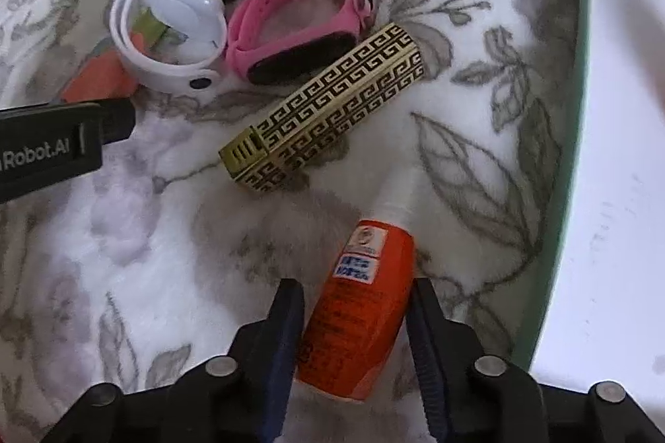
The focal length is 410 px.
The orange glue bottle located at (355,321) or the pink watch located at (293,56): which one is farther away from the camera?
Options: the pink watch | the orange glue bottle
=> the pink watch
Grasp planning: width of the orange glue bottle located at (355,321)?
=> 2.3 cm
